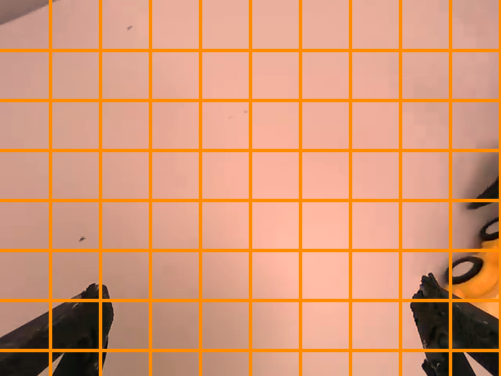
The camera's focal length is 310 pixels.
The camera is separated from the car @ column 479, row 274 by 20.7 cm.
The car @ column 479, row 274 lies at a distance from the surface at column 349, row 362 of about 10.8 cm.
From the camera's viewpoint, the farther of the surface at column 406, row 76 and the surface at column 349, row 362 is the surface at column 406, row 76.
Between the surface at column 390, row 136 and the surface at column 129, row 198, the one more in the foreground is the surface at column 129, row 198.
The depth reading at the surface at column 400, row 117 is 26.6 cm.
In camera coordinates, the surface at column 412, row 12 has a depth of 29.7 cm.
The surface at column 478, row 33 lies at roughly 30.3 cm from the camera.
